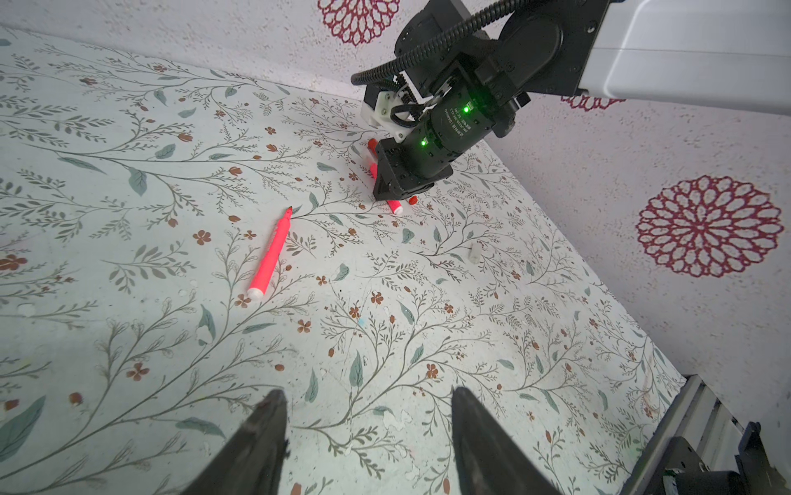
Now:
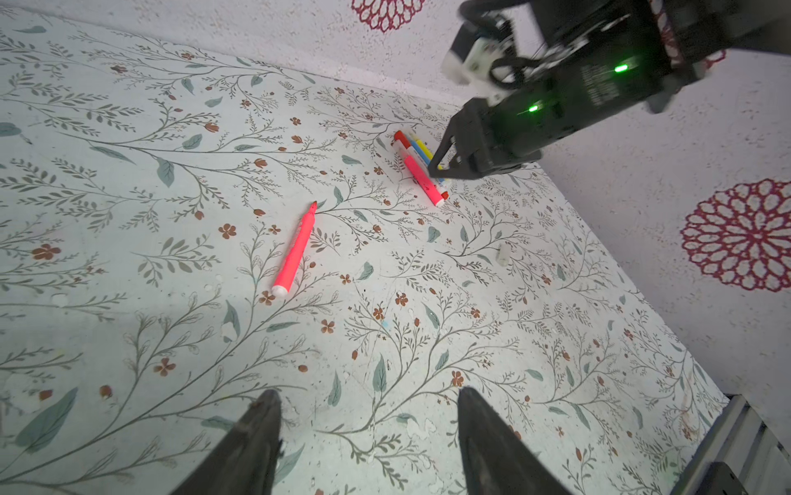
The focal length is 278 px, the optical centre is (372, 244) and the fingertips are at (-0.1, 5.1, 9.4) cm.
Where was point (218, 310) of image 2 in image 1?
[193, 314]
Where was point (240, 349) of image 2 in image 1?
[216, 351]
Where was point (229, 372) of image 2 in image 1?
[204, 374]
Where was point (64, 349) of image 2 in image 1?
[31, 358]
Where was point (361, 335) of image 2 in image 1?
[338, 333]
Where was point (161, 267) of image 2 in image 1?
[134, 274]
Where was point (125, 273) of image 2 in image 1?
[96, 281]
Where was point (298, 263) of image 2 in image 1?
[274, 266]
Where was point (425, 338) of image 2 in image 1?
[400, 333]
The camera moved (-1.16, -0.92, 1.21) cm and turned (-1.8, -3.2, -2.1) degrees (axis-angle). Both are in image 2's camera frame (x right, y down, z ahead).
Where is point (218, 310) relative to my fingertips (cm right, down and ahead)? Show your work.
In image 1: (193, 314)
Lens distortion: small
Without the rotation = (193, 314) rotated by (1.8, 3.2, 2.1) degrees = (213, 297)
Shift in y = 297 - 310 = -13 px
Pixels from centre = 297 - 244 = 53 px
Depth = (focal length * move down - pixels from centre * move ahead) / shift = (278 * (-0.92) - 53 * 1.21) / (-13) = (-255.76 - 64.13) / (-13) = -319.89 / (-13) = 24.6 cm
Right of the camera: about -13.5 cm
Down from the camera: about 5.4 cm
From the fingertips = (right, down, depth) - fingertips = (-13.5, 5.4, 24.6) - (-0.1, 5.1, 9.4) = (-13.4, 0.3, 15.2) cm
Between the fingers? no
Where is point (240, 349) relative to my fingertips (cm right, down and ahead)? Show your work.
In image 1: (216, 351)
Lens distortion: small
Without the rotation = (216, 351) rotated by (1.8, 3.2, 2.1) degrees = (234, 333)
Shift in y = 333 - 349 = -16 px
Pixels from centre = 333 - 244 = 89 px
Depth = (focal length * move down - pixels from centre * move ahead) / shift = (278 * (-0.92) - 89 * 1.21) / (-16) = (-255.76 - 107.69) / (-16) = -363.45 / (-16) = 22.7 cm
Right of the camera: about -10.8 cm
Down from the camera: about 8.0 cm
From the fingertips = (right, down, depth) - fingertips = (-10.8, 8.0, 22.7) - (-0.1, 5.1, 9.4) = (-10.7, 2.9, 13.3) cm
Between the fingers? no
